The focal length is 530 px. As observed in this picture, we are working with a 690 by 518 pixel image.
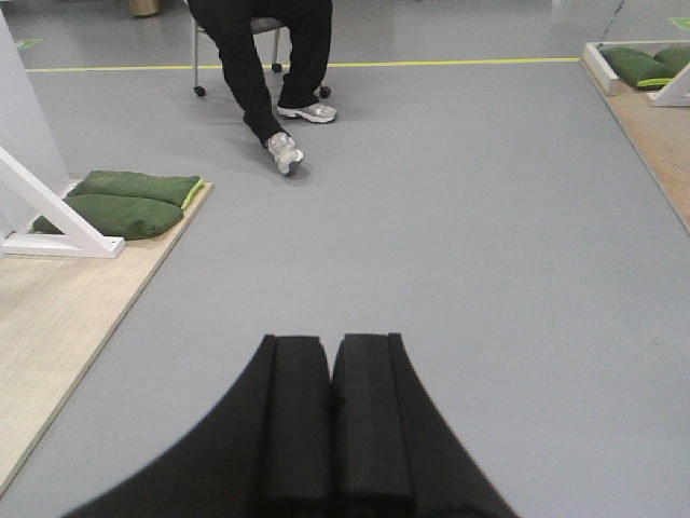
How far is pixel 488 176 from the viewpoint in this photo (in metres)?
1.896

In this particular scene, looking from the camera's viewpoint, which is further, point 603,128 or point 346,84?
point 346,84

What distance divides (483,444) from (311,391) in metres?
1.043

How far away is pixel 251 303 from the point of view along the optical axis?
1.433 meters

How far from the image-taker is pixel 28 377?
1258 mm

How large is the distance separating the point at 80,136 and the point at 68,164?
292mm

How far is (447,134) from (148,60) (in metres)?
2.130

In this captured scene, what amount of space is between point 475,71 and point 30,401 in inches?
96.18

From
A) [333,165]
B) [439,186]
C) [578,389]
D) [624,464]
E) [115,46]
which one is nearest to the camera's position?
[624,464]

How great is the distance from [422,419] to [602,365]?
1.239 metres

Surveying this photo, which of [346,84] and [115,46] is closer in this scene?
[346,84]

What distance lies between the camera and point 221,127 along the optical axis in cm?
243.3

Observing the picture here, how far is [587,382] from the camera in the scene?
114.8 cm

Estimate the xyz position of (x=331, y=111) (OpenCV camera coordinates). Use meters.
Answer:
(-0.017, -0.544, 2.390)

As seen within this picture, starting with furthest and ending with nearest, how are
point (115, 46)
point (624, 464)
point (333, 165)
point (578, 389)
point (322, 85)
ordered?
point (115, 46)
point (322, 85)
point (333, 165)
point (578, 389)
point (624, 464)

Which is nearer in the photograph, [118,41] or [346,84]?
[346,84]

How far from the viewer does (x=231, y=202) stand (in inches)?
74.23

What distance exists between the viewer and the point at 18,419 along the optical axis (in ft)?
3.810

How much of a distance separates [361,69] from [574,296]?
197.0cm

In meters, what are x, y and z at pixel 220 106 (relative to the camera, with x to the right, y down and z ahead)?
(-0.571, -0.630, 2.657)

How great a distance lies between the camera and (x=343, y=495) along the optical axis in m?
0.089

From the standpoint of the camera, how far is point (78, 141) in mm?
2426

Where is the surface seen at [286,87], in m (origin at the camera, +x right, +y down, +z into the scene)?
(-0.222, -0.656, 2.416)
